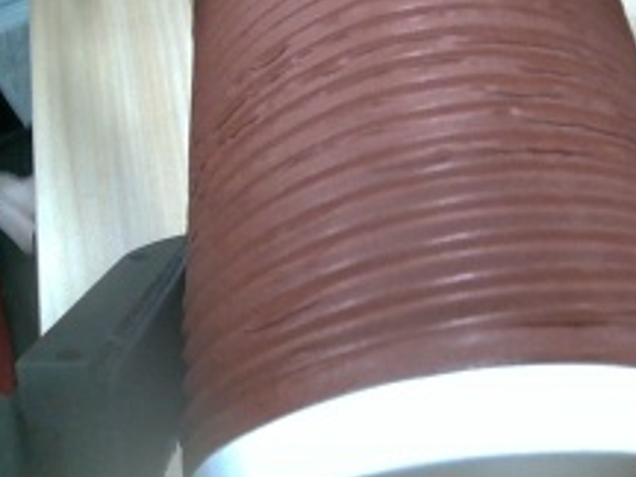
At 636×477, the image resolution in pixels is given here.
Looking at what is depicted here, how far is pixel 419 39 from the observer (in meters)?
0.07

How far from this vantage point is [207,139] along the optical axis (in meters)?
0.08

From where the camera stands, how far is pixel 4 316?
0.961 feet

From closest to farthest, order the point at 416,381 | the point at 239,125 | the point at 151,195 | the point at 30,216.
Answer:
the point at 416,381 → the point at 239,125 → the point at 151,195 → the point at 30,216

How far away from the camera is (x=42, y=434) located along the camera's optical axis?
0.220 ft

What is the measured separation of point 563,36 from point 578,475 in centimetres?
4.6

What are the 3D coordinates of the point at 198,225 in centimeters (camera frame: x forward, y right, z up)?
(7.6, -1.4, 0.2)

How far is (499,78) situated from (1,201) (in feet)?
1.02

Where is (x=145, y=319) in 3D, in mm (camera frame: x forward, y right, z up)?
(75, -19, -9)

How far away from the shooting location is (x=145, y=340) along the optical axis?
2.92 inches

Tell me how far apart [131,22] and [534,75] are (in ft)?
0.71

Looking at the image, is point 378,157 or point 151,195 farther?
point 151,195

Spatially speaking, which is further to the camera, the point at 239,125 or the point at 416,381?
the point at 239,125

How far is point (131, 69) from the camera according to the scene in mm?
238

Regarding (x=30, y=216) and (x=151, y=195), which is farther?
(x=30, y=216)

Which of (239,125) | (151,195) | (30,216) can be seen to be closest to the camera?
(239,125)

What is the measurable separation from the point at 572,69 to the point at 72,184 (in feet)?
0.62

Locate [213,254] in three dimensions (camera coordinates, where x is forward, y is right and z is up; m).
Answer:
(0.071, -0.011, -0.002)

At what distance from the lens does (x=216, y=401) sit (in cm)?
6.2

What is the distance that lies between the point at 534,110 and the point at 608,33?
2.2cm

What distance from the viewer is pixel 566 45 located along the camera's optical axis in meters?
0.07

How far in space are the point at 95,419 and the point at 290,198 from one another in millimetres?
30

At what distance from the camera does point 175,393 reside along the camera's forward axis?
0.270ft
